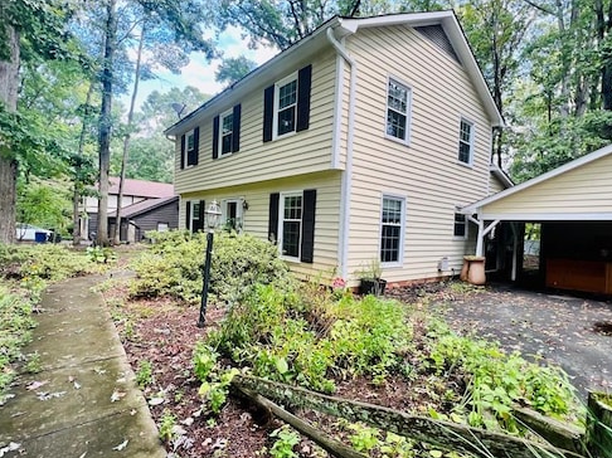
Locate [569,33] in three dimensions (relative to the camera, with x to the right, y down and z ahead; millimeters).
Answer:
(9936, -7328, 12179)

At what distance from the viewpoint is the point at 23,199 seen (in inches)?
671

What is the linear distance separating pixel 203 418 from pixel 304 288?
102 inches

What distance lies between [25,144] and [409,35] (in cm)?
981

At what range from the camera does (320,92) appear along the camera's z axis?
24.7 feet

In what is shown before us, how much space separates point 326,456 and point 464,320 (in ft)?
15.0

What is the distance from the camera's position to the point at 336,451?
187cm

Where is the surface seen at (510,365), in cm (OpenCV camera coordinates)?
(193, 129, 297)

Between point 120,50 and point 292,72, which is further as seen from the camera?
point 120,50

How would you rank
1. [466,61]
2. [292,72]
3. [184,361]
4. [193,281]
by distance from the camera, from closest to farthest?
[184,361]
[193,281]
[292,72]
[466,61]

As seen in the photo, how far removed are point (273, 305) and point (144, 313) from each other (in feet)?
7.89

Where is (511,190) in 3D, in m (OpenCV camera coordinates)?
(5.74, -1.05, 8.93)

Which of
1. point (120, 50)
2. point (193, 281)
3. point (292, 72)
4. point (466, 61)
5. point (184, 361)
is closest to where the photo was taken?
point (184, 361)

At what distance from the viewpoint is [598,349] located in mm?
4562

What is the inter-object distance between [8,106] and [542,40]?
17.9 meters

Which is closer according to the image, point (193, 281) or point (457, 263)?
point (193, 281)

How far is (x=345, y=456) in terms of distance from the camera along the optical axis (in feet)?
5.99

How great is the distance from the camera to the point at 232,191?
11.8m

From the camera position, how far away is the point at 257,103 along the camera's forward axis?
9.68 metres

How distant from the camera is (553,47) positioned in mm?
13405

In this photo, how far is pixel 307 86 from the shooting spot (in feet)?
25.8

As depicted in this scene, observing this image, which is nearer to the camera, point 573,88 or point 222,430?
point 222,430

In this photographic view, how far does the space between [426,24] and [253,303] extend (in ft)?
28.8
